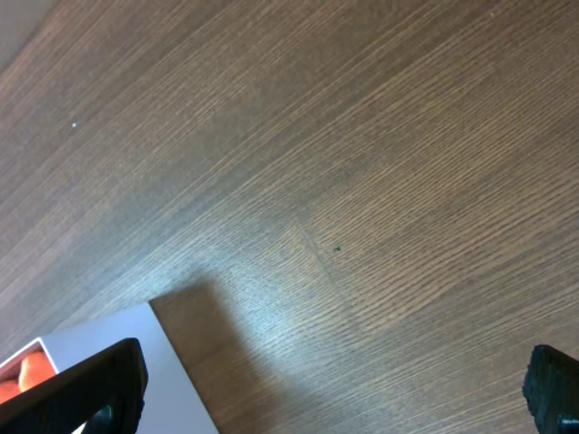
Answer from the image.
(1) left or right for the container at pixel (76, 341)
Solution: Left
(2) how far sideways is the orange toy at pixel (36, 369) from the tool tip
Use cm.
Solution: Left: 21.2cm
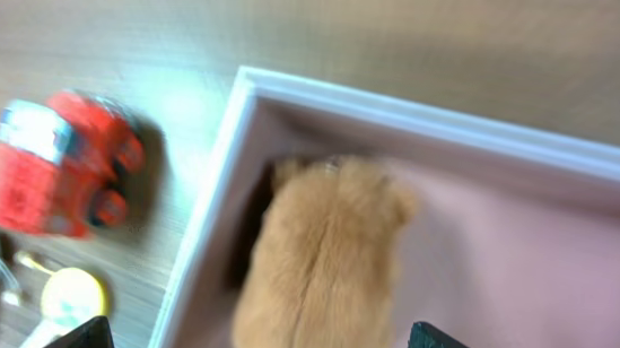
(3) left or right for the brown plush toy
Solution: Right
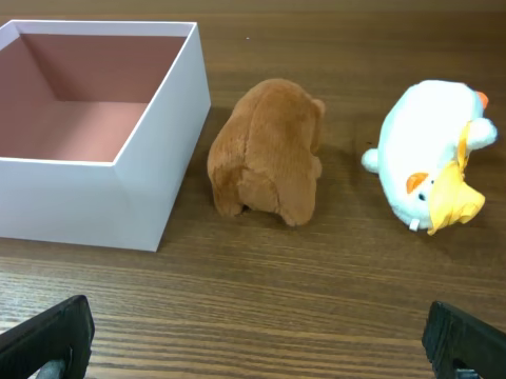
(4) left or right for the white duck plush at pixel (426, 158)
Solution: Right
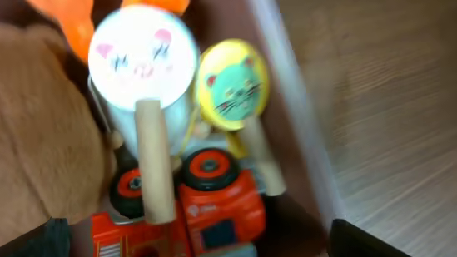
(5) left or right for the brown plush at pixel (9, 128)
Solution: Left
